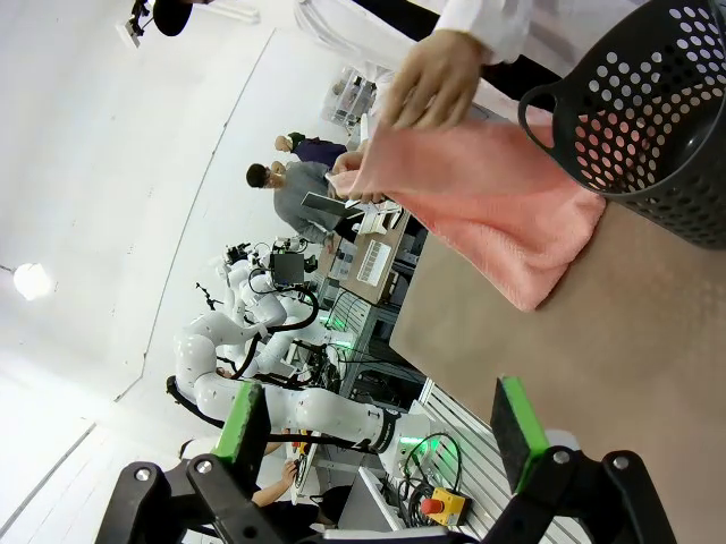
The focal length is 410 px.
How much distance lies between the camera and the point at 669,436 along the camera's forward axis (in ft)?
1.111

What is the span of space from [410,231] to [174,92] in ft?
10.161

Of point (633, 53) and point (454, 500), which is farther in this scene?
point (454, 500)

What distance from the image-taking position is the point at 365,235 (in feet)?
8.638

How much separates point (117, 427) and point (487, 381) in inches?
158.32

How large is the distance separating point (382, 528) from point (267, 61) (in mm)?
4246

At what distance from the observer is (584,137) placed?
16.01 inches

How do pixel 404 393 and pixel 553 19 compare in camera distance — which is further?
pixel 404 393

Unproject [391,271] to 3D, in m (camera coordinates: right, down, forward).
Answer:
(0.137, -0.038, 2.103)

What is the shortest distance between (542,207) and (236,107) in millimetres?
3910

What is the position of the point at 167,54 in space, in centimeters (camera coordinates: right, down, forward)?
(-206.6, -233.9, 349.4)

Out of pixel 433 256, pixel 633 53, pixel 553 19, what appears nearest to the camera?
pixel 633 53

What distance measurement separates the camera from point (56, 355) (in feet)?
11.614

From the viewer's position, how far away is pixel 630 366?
43.4cm

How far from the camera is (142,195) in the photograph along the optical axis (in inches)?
143.81

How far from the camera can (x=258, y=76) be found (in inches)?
150.48

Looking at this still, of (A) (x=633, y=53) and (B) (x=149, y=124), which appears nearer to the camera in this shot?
(A) (x=633, y=53)

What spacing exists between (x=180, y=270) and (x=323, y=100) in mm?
2300

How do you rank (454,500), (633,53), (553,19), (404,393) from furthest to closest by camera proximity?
1. (404,393)
2. (454,500)
3. (553,19)
4. (633,53)

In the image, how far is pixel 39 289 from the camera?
3.395m

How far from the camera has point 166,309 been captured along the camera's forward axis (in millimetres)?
3867

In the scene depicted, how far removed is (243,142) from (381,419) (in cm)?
355.9

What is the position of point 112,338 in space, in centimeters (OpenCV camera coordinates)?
(-264.8, 62.5, 372.2)
